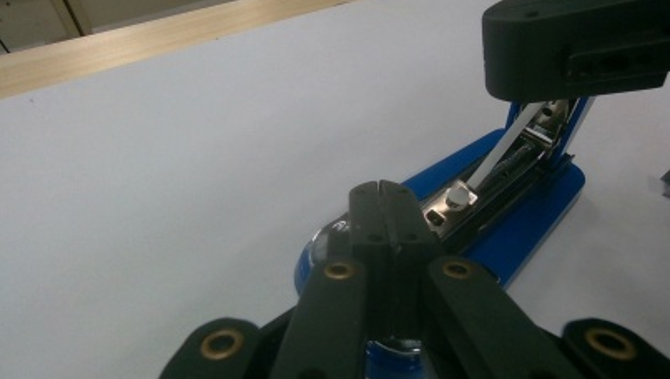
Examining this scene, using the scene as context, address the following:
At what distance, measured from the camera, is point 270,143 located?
179 mm

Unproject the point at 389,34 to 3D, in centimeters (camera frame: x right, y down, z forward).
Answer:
(4.1, -11.5, 26.6)

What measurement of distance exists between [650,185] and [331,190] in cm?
15.8

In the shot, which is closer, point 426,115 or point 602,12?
point 602,12

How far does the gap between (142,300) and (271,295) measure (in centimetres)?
4.4

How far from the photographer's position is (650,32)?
7.6 centimetres

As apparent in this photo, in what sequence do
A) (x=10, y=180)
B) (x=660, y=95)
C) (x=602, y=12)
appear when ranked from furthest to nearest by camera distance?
(x=660, y=95), (x=10, y=180), (x=602, y=12)

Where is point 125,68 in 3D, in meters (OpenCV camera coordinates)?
(-0.125, -0.072, 0.216)

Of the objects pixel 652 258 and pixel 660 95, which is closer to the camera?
pixel 652 258

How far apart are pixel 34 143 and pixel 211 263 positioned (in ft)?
0.370

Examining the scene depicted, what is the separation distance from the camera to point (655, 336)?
4.82 inches

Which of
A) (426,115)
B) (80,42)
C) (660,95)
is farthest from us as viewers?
(80,42)

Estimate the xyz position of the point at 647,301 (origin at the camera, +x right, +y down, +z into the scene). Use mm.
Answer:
(117, 42, 131)

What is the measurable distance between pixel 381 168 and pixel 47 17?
1.285m

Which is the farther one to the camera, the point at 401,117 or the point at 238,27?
the point at 238,27

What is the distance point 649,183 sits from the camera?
0.174 m

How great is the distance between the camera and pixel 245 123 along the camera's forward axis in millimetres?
189

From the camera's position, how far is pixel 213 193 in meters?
0.156

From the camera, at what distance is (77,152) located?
169mm

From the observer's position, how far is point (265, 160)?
0.562 ft

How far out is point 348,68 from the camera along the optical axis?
0.230 metres

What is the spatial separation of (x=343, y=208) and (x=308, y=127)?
0.056m

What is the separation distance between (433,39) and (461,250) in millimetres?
203
